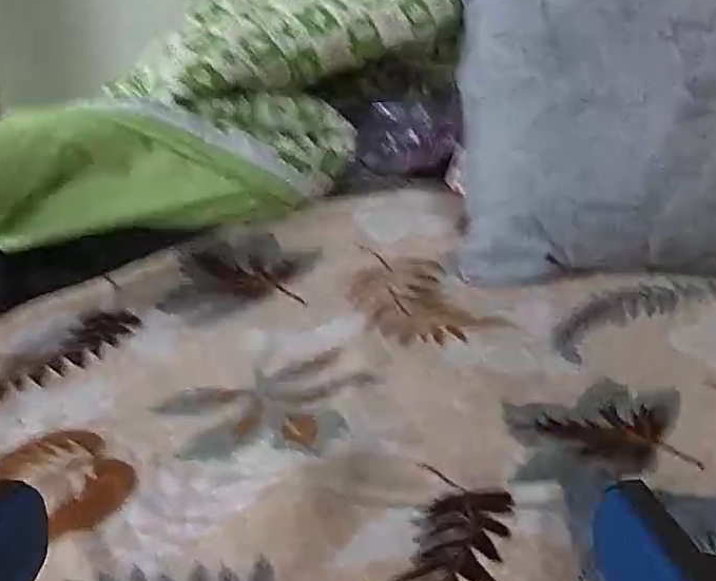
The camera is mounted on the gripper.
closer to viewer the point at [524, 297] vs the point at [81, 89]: point at [524, 297]
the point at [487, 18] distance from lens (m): 0.698
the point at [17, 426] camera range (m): 0.450
